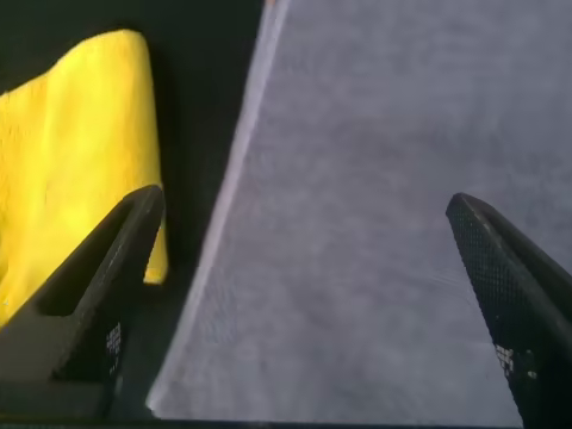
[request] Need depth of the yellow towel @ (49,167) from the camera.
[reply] around 0.207 m
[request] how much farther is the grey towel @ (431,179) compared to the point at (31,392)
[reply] around 0.131 m
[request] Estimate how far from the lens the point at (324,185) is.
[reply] around 0.203 m
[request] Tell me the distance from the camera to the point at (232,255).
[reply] around 0.211 m
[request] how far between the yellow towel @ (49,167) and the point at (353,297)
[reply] around 0.176 m
